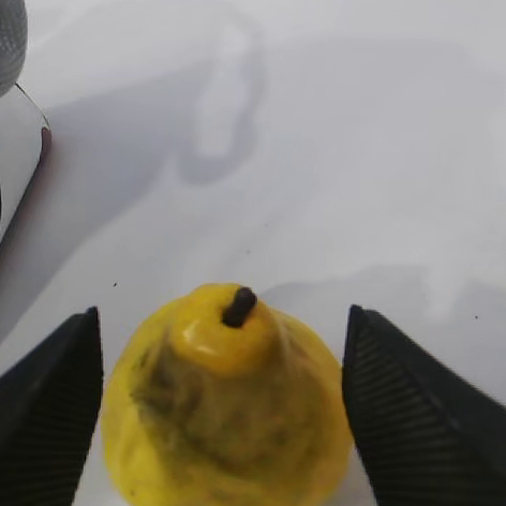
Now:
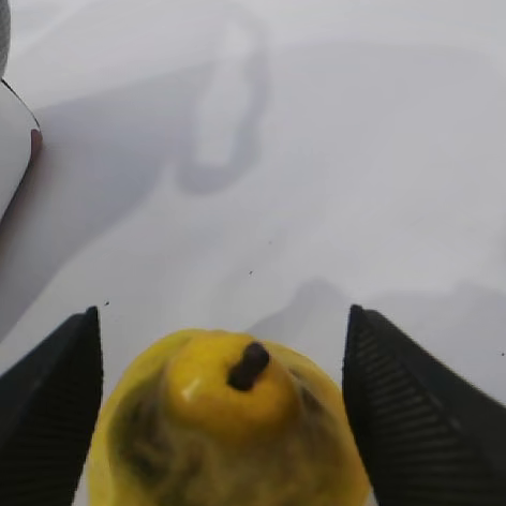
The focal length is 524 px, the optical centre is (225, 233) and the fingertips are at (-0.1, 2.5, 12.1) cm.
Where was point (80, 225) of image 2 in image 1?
[89, 215]
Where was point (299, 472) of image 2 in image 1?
[287, 405]
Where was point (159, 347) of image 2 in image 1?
[162, 311]
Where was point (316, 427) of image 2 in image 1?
[301, 366]
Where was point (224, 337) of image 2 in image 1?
[218, 285]
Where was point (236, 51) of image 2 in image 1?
[233, 50]
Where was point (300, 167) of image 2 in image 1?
[294, 158]
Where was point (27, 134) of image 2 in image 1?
[37, 132]
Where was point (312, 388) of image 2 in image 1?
[299, 339]
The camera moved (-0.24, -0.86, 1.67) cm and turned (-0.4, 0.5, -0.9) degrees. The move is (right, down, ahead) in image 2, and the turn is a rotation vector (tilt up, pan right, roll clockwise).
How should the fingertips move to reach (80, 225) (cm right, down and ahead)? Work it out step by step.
Same point in image 1: (89, 215)
Lens distortion: small
With the camera's turn undone = (89, 215) rotated by (0.4, -0.5, 0.9) degrees = (84, 209)
Parallax in y = 209 - 225 = -16 px
Pixels from centre = 209 - 233 = -24 px
Depth = (focal length * move down - pixels from centre * move ahead) / parallax = (524 * (-0.86) - (-24) * 1.67) / (-16) = (-450.64 - (-40.08)) / (-16) = -410.56 / (-16) = 25.7 cm
Right of the camera = (x - centre x) * depth / focal length = (80 - 225) * 25.7 / 524 = -7.1 cm
Down from the camera = (y - centre y) * depth / focal length = (225 - 233) * 25.7 / 524 = -0.4 cm
From the fingertips = (right, down, depth) - fingertips = (-7.1, -0.4, 25.7) - (-0.1, 2.5, 12.1) = (-7.0, -2.9, 13.6) cm
Would the fingertips close on that exact spot? no
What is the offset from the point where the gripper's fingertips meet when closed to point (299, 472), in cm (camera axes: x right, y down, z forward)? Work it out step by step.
Same point in image 1: (287, 405)
Lens distortion: small
With the camera's turn undone = (287, 405) rotated by (0.4, -0.5, 0.9) degrees = (280, 402)
Parallax in y = 402 - 472 = -70 px
Pixels from centre = 402 - 233 = 169 px
Depth = (focal length * move down - pixels from centre * move ahead) / parallax = (524 * (-0.86) - 169 * 1.67) / (-70) = (-450.64 - 282.23) / (-70) = -732.87 / (-70) = 10.5 cm
Right of the camera = (x - centre x) * depth / focal length = (299 - 225) * 10.5 / 524 = 1.5 cm
Down from the camera = (y - centre y) * depth / focal length = (472 - 233) * 10.5 / 524 = 4.8 cm
From the fingertips = (right, down, depth) - fingertips = (1.5, 4.8, 10.5) - (-0.1, 2.5, 12.1) = (1.6, 2.3, -1.6) cm
Would the fingertips close on that exact spot? maybe
